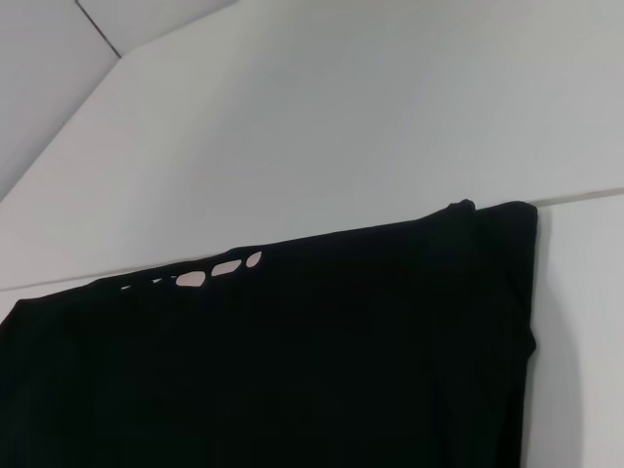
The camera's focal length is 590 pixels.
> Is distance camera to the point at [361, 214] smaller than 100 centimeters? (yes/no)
yes
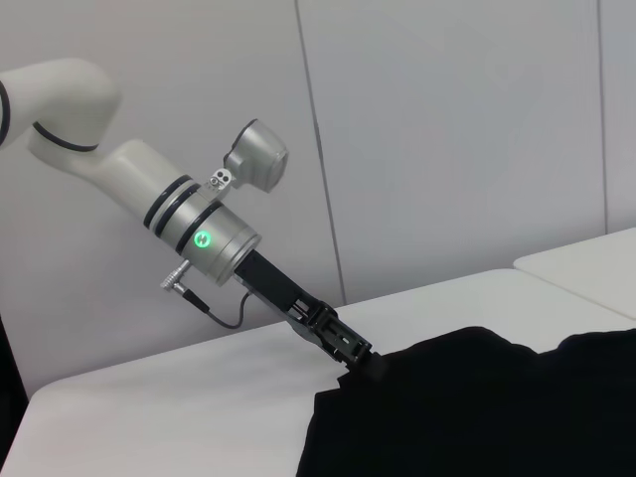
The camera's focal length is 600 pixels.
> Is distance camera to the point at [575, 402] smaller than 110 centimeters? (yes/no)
yes
